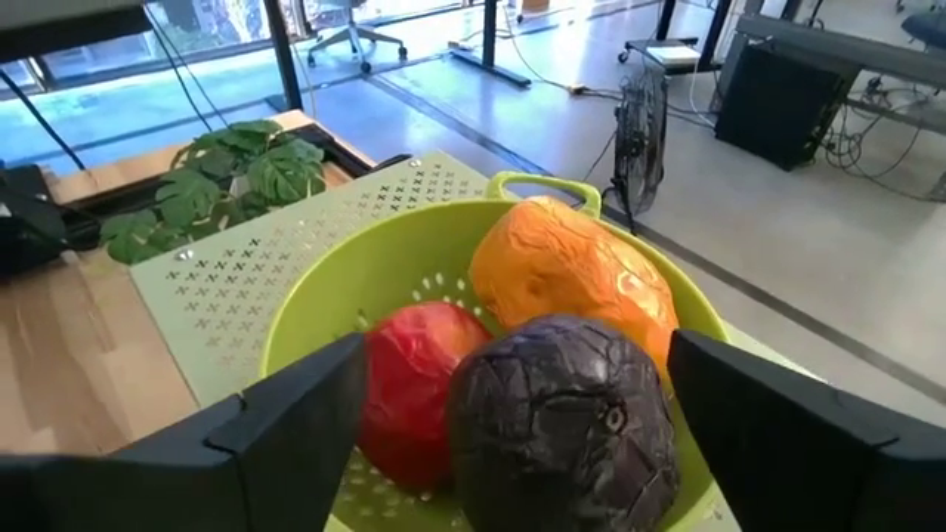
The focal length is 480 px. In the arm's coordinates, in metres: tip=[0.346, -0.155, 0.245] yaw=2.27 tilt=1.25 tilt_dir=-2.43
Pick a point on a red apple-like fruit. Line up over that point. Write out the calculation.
Red apple-like fruit: pixel (407, 392)
Where the gripper would land: (528, 358)
Offset right in the image: about -0.035 m
Offset up in the image: about 0.016 m (measured in the arm's xy plane; from this camera angle, the point appears below the landing spot)
Image right, in the arm's axes = (cos(yaw), sin(yaw)) = (cos(2.27), sin(2.27)) = (-0.644, 0.765)
Image up, in the arm's axes = (-sin(yaw), cos(yaw)) = (-0.765, -0.644)
Move = offset right * image right + offset up * image up = -0.035 * (-0.644, 0.765) + 0.016 * (-0.765, -0.644) = (0.010, -0.037) m
Goal = tip + move = (0.346, -0.155) + (0.010, -0.037) = (0.356, -0.192) m
Length of the move = sqrt(0.010^2 + (-0.037)^2) = 0.038 m
Lined up to begin with (within 0.02 m)? 0.038 >= 0.02, so no
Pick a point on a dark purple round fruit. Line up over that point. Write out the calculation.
Dark purple round fruit: pixel (562, 421)
Where the gripper would land: (528, 358)
Offset right in the image: about 0.006 m
Offset up in the image: about -0.016 m
Image right, in the arm's axes = (cos(yaw), sin(yaw)) = (cos(2.27), sin(2.27)) = (-0.644, 0.765)
Image up, in the arm's axes = (-sin(yaw), cos(yaw)) = (-0.765, -0.644)
Move = offset right * image right + offset up * image up = 0.006 * (-0.644, 0.765) + (-0.016) * (-0.765, -0.644) = (0.008, 0.015) m
Goal = tip + move = (0.346, -0.155) + (0.008, 0.015) = (0.354, -0.140) m
Length of the move = sqrt(0.008^2 + 0.015^2) = 0.017 m
Lined up to begin with (within 0.02 m)? 0.017 < 0.02, so yes
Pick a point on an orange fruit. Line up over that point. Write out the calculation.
Orange fruit: pixel (578, 274)
Where the gripper would land: (528, 358)
Offset right in the image: about 0.021 m
Offset up in the image: about 0.049 m
Image right, in the arm's axes = (cos(yaw), sin(yaw)) = (cos(2.27), sin(2.27)) = (-0.644, 0.765)
Image up, in the arm's axes = (-sin(yaw), cos(yaw)) = (-0.765, -0.644)
Move = offset right * image right + offset up * image up = 0.021 * (-0.644, 0.765) + 0.049 * (-0.765, -0.644) = (-0.051, -0.015) m
Goal = tip + move = (0.346, -0.155) + (-0.051, -0.015) = (0.295, -0.170) m
Length of the move = sqrt((-0.051)^2 + (-0.015)^2) = 0.053 m
Lined up to begin with (within 0.02 m)? 0.053 >= 0.02, so no
